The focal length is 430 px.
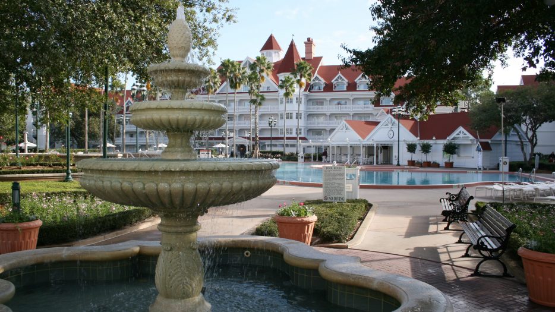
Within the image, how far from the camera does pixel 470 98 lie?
68.5 metres

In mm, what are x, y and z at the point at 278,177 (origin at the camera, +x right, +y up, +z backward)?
(64, -1585, -30719)

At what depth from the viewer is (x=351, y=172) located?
17.0 meters

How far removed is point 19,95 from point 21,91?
521 millimetres

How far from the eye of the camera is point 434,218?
13586mm

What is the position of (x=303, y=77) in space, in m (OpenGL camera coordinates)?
(3.84, 11.40, -61.94)

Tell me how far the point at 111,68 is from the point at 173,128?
33.4 feet

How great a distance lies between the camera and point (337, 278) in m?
5.79

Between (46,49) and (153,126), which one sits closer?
(153,126)

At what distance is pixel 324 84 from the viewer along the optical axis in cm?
7175

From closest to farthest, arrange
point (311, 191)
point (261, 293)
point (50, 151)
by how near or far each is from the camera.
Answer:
point (261, 293) < point (311, 191) < point (50, 151)

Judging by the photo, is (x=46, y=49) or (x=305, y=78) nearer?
(x=46, y=49)

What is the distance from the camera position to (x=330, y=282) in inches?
239

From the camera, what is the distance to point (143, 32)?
43.3 feet

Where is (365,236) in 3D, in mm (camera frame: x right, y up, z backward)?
(2228, -2040, -10758)

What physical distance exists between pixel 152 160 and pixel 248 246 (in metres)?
3.41

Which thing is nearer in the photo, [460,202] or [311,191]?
[460,202]

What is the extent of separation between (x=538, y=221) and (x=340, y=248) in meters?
4.92

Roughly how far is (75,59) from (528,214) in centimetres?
1303

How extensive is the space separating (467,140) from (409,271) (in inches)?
1590

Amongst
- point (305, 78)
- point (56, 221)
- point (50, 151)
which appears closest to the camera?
point (56, 221)

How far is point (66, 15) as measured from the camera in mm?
10750

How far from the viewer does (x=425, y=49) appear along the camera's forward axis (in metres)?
11.0
